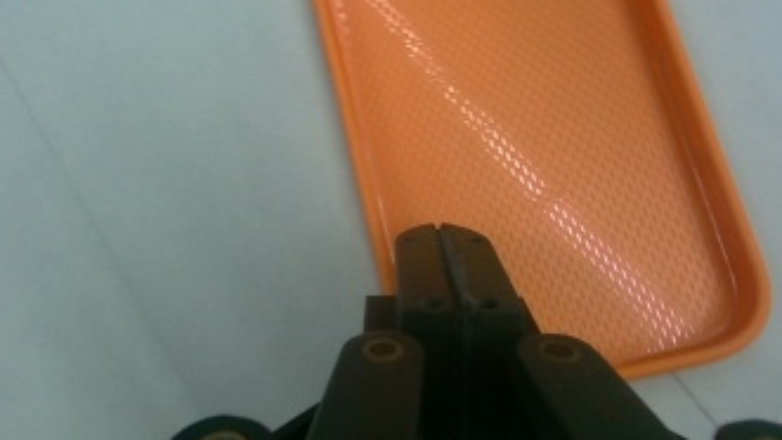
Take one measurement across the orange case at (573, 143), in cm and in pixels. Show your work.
True size ≈ 8.0 cm
Opposite edges: (363, 195), (705, 112)
Size in the image = √((705 - 363)² + (195 - 112)²) = 352 px
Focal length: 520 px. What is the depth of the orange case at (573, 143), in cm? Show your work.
Distance = focal length × true size / size in the image = 520 × 8.0 / 352 = 11.8 cm
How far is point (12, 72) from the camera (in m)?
0.147
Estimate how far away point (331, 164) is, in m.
0.127
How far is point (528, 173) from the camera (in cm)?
11.9
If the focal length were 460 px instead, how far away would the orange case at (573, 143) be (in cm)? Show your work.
Distance = focal length × true size / size in the image = 460 × 8.0 / 352 = 10.5 cm
